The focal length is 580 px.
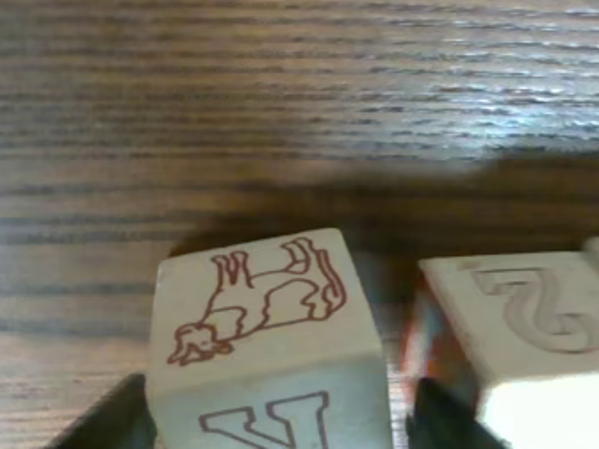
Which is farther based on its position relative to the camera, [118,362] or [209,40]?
[118,362]

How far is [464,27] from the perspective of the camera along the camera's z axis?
0.083 m

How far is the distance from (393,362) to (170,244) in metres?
0.050

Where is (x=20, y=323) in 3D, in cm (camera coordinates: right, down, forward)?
(-4.9, 1.7, 10.0)

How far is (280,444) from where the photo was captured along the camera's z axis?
7.5cm

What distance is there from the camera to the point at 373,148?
3.62 inches

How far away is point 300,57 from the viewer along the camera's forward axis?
0.270ft

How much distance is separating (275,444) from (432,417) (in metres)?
0.023

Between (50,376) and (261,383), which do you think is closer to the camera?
(261,383)

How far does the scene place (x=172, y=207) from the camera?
92 millimetres

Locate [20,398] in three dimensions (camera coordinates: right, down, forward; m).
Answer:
(-0.053, 0.033, 0.109)

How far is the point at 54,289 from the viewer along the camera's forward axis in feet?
0.319

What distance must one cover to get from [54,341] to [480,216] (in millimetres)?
78

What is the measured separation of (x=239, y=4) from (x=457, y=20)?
3.2cm

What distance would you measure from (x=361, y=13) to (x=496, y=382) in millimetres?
52

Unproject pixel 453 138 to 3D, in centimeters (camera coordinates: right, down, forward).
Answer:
(2.5, -1.4, 9.2)

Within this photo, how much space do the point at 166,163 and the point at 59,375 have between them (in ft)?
0.159

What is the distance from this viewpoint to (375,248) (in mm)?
102

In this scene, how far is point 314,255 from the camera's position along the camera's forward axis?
85 mm

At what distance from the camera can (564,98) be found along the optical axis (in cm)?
9.2
